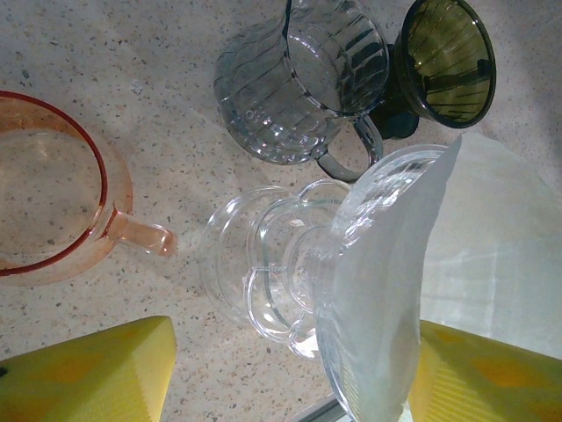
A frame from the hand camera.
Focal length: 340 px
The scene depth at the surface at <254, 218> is 274 millimeters.
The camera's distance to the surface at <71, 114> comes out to 221 millimeters.
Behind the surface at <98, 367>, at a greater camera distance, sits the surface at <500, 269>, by 77 millimeters.
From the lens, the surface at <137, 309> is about 234 millimeters away.
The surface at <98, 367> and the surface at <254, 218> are 211 millimeters apart.
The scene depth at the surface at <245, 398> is 266 millimeters.
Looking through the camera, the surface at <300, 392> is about 288 millimeters away.
